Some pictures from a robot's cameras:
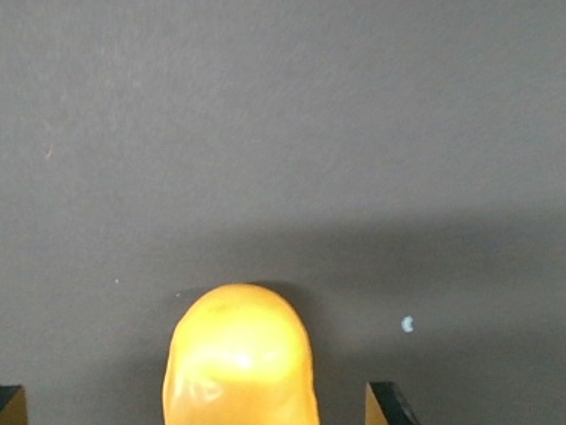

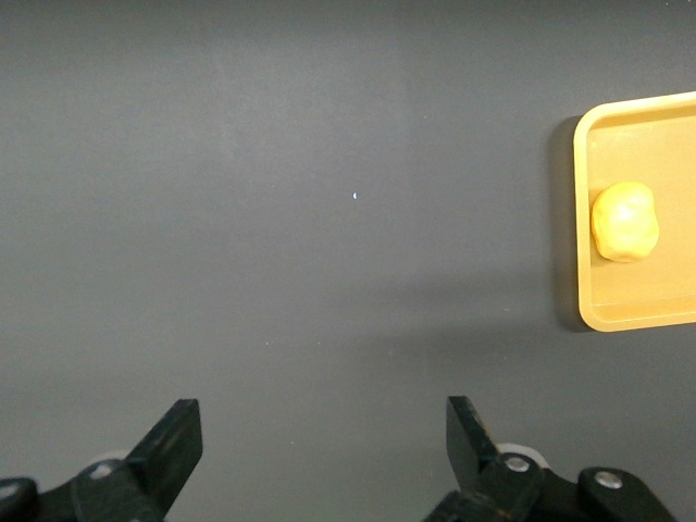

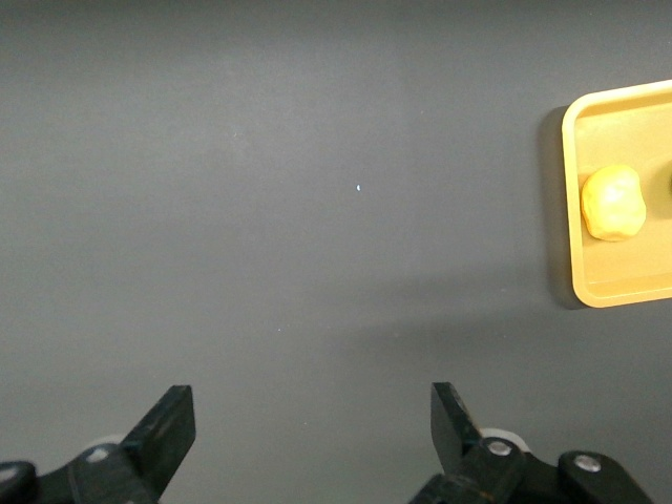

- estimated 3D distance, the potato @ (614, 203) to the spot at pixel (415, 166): 23.4 cm
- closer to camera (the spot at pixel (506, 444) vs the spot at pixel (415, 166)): the spot at pixel (506, 444)
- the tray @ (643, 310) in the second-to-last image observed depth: 50.9 cm
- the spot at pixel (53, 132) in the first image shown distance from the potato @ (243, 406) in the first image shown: 13.4 cm
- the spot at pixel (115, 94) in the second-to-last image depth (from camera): 49.1 cm
